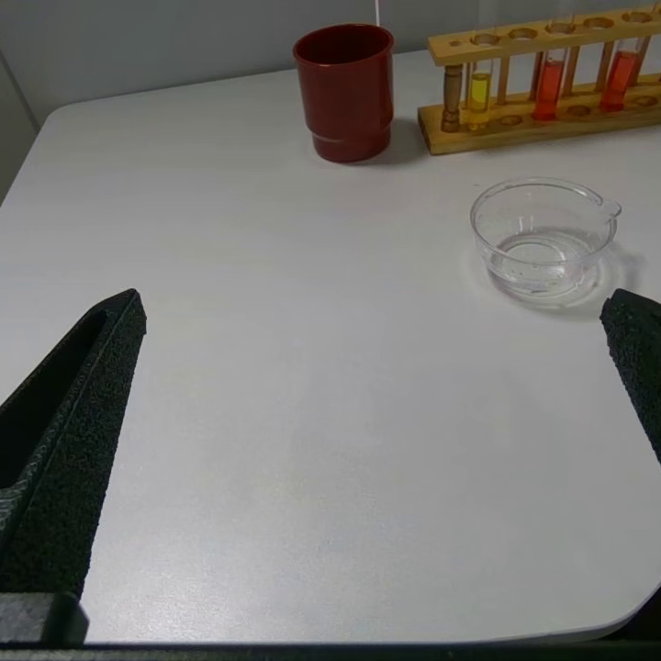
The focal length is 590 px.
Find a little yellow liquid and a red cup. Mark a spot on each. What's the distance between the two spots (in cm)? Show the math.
Little yellow liquid: pixel (482, 79), depth ≈ 47.3 cm
Red cup: pixel (343, 122), depth ≈ 48.0 cm
Offset across the image ≈ 11.6 cm
Depth offset = 48.0 − 47.3 = 0.7 cm
Straight-line distance = √(offset across the image² + depth offset²) = √(11.6² + 0.7²) = 11.6 cm
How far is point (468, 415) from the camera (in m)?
0.33
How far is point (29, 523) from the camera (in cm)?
7.5
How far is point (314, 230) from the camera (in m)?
0.45
